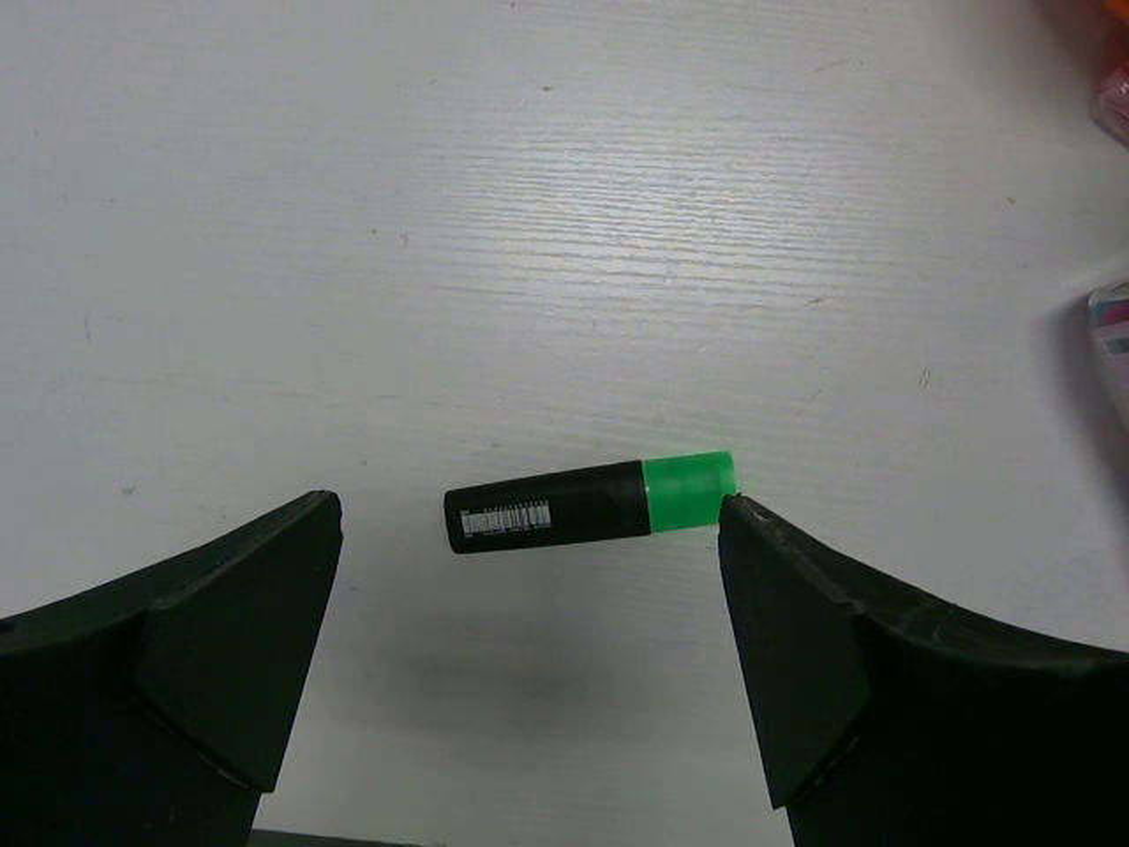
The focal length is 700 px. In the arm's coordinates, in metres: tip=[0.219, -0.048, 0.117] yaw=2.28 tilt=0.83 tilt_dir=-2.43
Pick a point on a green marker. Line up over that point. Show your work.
Green marker: pixel (591, 503)
Where the gripper would land: (538, 458)
Offset right in the image ≈ 0.020 m
Offset up in the image ≈ -0.014 m
Image right, in the arm's axes = (cos(yaw), sin(yaw)) = (cos(2.28), sin(2.28)) = (-0.651, 0.759)
Image up, in the arm's axes = (-sin(yaw), cos(yaw)) = (-0.759, -0.651)
Move = offset right × image right + offset up × image up = 0.020 × (-0.651, 0.759) + (-0.014) × (-0.759, -0.651) = (-0.002, 0.024) m
Goal = tip + move = (0.219, -0.048) + (-0.002, 0.024) = (0.217, -0.024) m
Distance to move = √((-0.002)² + 0.024²) = 0.024 m
Lined up before the move (within 0.02 m)? 0.024 ≥ 0.02, so no
